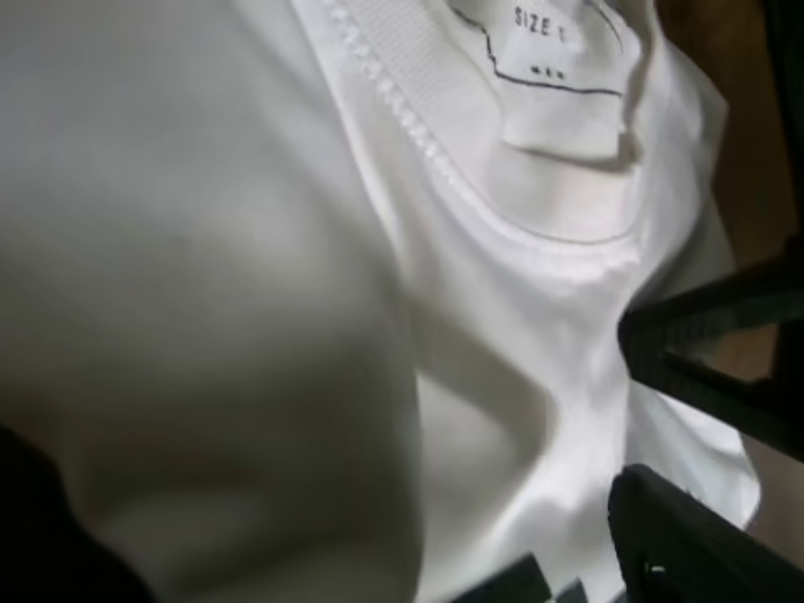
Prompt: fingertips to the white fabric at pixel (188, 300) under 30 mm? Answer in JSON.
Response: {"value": false}

